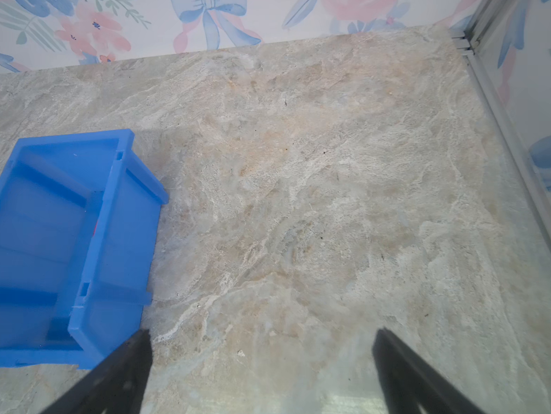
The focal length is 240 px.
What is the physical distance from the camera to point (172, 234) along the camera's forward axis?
33.6 cm

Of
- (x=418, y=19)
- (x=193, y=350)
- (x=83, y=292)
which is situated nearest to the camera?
(x=83, y=292)

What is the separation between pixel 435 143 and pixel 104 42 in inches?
25.74

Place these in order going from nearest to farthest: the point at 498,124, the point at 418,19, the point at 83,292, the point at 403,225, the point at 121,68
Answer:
the point at 83,292 < the point at 403,225 < the point at 498,124 < the point at 418,19 < the point at 121,68

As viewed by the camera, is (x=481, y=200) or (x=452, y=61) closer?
(x=481, y=200)

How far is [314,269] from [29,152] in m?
0.386

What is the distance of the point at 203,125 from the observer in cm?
41.1

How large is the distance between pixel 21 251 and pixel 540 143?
73.0 cm

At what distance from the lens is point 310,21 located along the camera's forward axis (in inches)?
17.99

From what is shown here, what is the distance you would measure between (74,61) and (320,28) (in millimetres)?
541

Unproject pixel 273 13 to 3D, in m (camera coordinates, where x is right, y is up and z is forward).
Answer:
(-0.004, 0.341, 0.445)

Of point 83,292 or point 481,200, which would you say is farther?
point 481,200

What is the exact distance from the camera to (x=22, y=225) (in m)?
0.272

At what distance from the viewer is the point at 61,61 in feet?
1.666

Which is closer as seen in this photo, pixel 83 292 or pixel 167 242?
pixel 83 292

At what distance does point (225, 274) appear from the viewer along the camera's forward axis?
0.311m

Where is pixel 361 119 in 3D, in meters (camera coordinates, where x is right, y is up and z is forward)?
(0.138, 0.133, 0.390)

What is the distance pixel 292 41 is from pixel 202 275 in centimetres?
45.4

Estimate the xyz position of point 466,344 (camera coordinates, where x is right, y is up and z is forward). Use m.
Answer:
(0.209, -0.141, 0.268)

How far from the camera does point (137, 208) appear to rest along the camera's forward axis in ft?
0.950

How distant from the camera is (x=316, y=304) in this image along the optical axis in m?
0.292

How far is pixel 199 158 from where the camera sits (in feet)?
1.262

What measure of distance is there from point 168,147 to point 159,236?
15.1 cm
